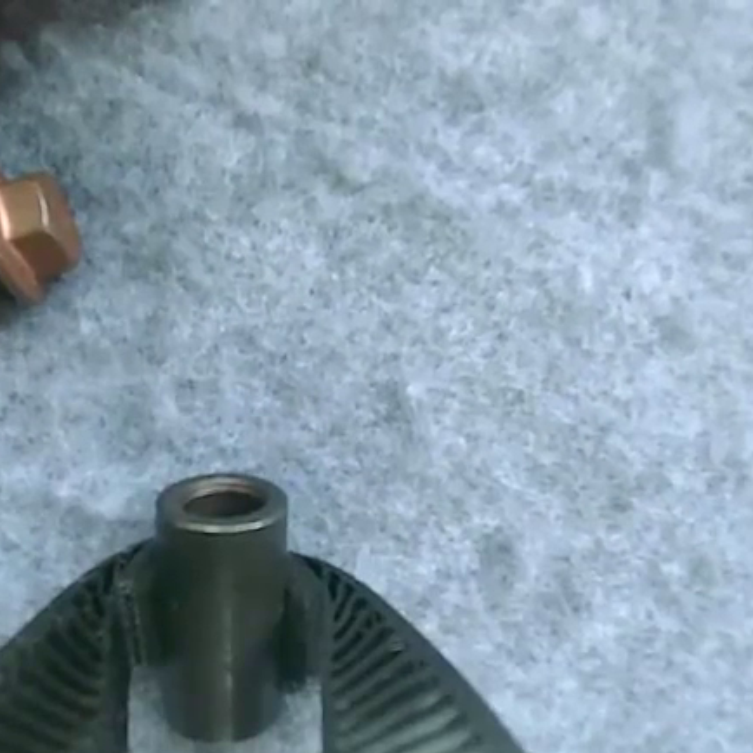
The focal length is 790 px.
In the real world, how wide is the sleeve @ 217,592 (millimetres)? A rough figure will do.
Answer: roughly 22 mm
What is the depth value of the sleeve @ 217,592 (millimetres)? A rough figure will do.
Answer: Roughly 105 mm from the viewpoint.
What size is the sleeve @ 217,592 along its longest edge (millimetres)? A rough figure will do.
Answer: I'd put the sleeve @ 217,592 at 37 mm.
